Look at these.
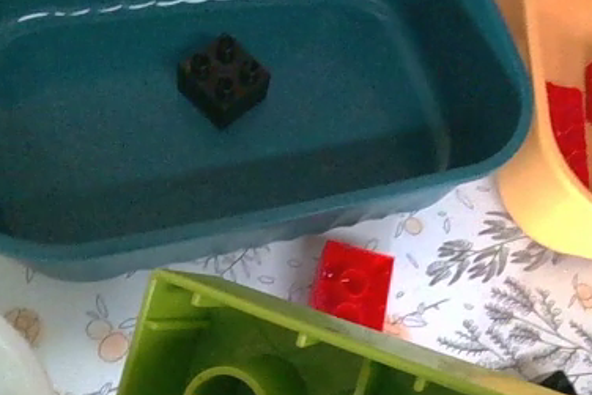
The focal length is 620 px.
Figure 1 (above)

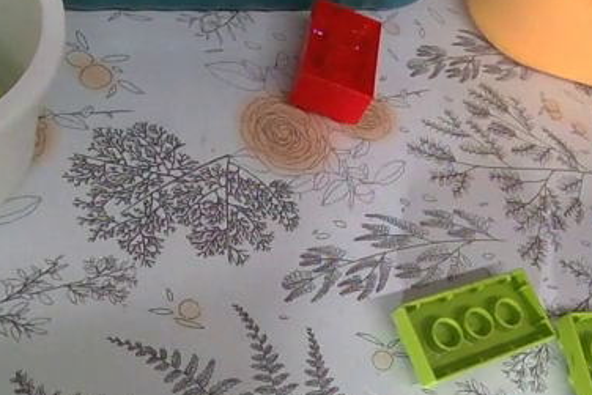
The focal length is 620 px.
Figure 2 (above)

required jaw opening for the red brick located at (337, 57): 3.4 centimetres
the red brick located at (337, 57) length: 5.1 centimetres
